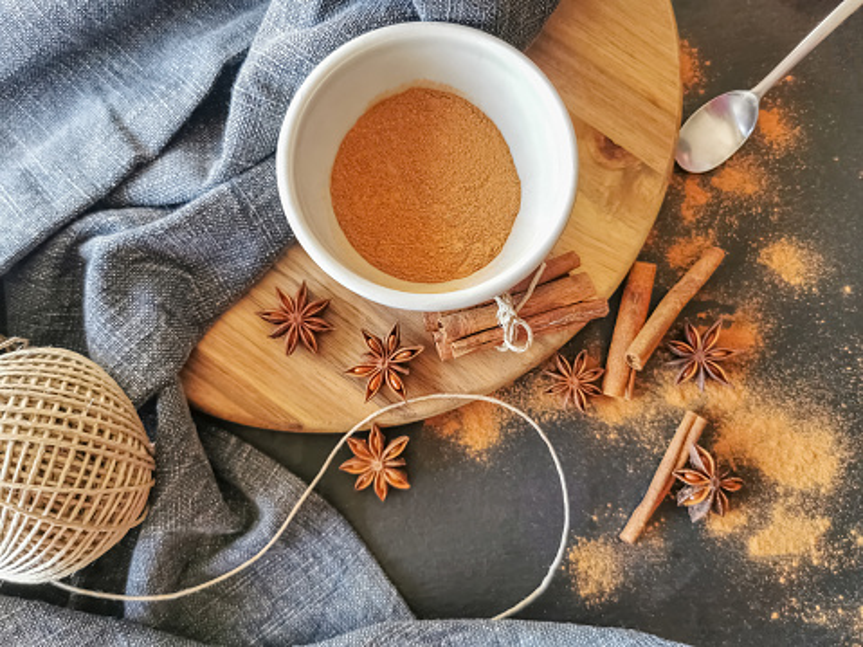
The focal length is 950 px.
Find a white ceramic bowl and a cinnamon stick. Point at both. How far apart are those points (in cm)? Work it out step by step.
White ceramic bowl: at (478, 85), depth: about 35.5 cm
Cinnamon stick: at (532, 321), depth: about 37.7 cm
Difference across the image: about 9.1 cm
Depth difference = 37.7 - 35.5 = 2.2 cm
Total distance = sqrt(difference across the image^2 + depth difference^2) = sqrt(9.1^2 + 2.2^2) = 9.4 cm
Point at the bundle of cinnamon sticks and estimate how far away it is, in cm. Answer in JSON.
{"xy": [535, 312], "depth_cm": 37.8}
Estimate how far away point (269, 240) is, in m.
0.379
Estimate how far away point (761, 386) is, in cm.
41.0
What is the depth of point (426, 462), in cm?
41.1
